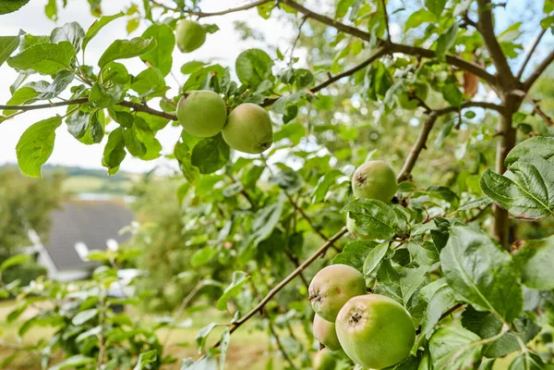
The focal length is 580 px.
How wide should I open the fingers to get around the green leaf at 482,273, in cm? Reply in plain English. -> The width of the green leaf at 482,273 is 5.2 cm.
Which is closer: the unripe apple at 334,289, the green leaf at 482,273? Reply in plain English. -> The unripe apple at 334,289 and the green leaf at 482,273 differ in depth, and the closer of them is the green leaf.
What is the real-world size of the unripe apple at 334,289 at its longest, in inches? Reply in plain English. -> Based on the photo, the length of the unripe apple at 334,289 is estimated at 2.4 in.
